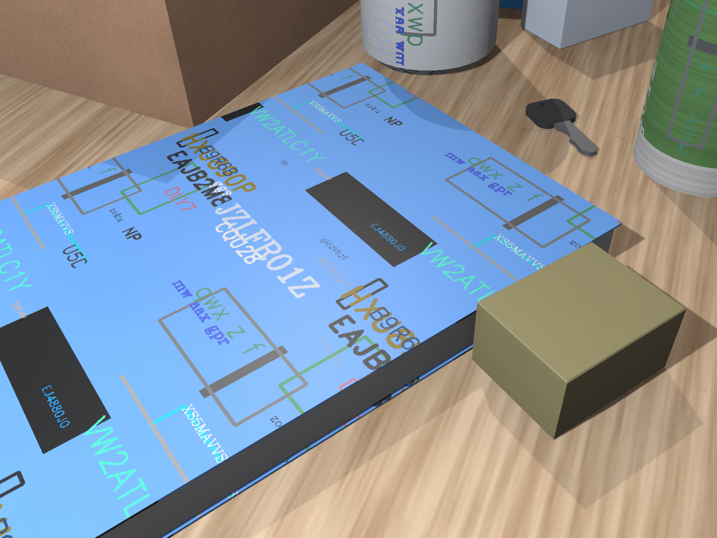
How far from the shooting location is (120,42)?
35.9cm

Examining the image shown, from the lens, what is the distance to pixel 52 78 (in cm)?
40.5

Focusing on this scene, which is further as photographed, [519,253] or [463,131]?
[463,131]

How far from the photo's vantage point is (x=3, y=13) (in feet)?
1.283

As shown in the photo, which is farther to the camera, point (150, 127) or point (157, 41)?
point (150, 127)

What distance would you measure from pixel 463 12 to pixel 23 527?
0.307 metres

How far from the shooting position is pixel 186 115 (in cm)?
36.9

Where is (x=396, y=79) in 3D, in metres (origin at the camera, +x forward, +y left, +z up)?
(0.402, -0.021, 0.105)

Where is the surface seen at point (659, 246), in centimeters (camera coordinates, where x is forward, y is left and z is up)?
(29.3, -12.1, 0.9)

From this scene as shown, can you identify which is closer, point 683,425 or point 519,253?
point 683,425

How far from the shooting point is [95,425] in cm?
21.6

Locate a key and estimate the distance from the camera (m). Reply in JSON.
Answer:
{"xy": [561, 122], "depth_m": 0.358}

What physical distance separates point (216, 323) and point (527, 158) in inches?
6.86

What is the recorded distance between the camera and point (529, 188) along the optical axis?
29.2cm

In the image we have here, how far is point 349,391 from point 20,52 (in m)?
0.302

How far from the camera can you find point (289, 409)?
0.714 feet

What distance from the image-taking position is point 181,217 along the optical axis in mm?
288

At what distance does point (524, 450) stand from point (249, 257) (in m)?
0.118
